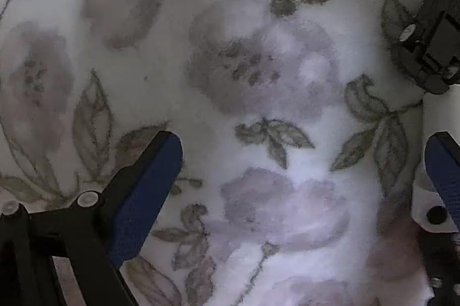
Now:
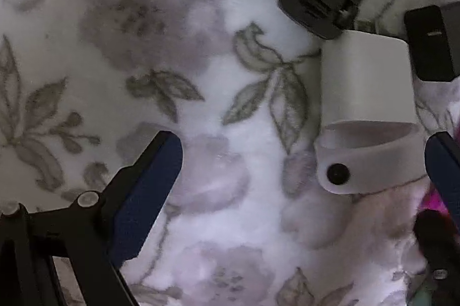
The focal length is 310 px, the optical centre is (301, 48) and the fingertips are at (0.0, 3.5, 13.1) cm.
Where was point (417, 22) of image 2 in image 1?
out of view
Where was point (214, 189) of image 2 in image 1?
[313, 229]
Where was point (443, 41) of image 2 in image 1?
out of view
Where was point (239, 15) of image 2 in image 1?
[351, 66]
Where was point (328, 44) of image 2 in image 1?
[431, 95]
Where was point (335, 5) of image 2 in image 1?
[445, 62]
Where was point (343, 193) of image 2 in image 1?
[439, 231]
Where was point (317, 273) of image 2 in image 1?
[392, 303]
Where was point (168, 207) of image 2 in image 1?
[266, 245]
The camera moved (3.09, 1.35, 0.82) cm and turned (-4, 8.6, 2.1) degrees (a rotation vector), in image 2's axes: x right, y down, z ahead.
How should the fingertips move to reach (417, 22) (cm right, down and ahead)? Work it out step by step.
Match in image 1: out of view, so can't triangulate
Depth ≈ 16.2 cm
Right of the camera ≈ 6.4 cm
Down from the camera ≈ -1.4 cm
From the fingertips = (right, down, depth) - fingertips = (6.4, -1.4, 16.2) - (0.0, 3.5, 13.1) = (6.4, -4.9, 3.1) cm
Between the fingers? no
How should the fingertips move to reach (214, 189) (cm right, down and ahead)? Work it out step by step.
Match in image 1: (313, 229)
Lens distortion: too large to triangulate
Depth ≈ 13.6 cm
Right of the camera ≈ -4.2 cm
Down from the camera ≈ 6.9 cm
From the fingertips = (right, down, depth) - fingertips = (-4.2, 6.9, 13.6) - (0.0, 3.5, 13.1) = (-4.2, 3.4, 0.5) cm
Between the fingers? no
